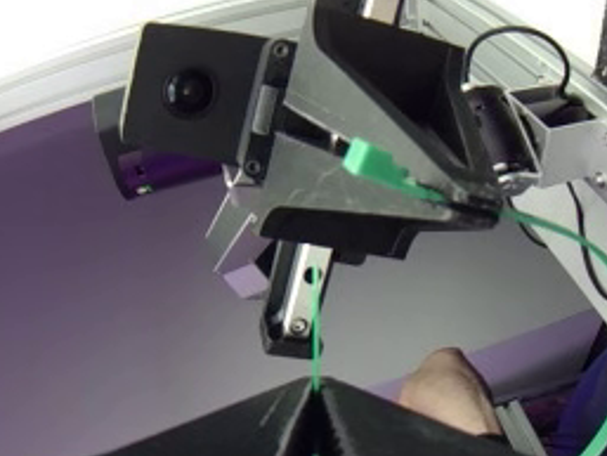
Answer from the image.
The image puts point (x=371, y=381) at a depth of 1.43 metres.
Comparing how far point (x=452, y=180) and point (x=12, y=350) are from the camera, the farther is point (x=12, y=350).
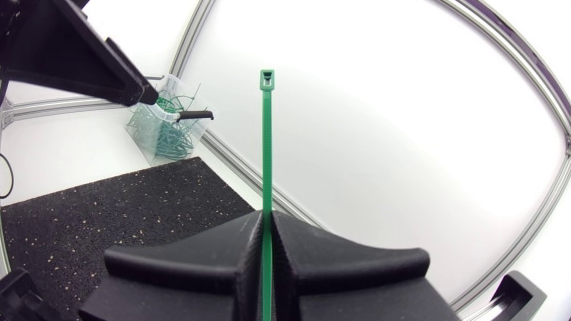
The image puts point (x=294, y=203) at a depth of 0.68 metres.
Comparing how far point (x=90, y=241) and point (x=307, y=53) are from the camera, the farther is point (x=307, y=53).
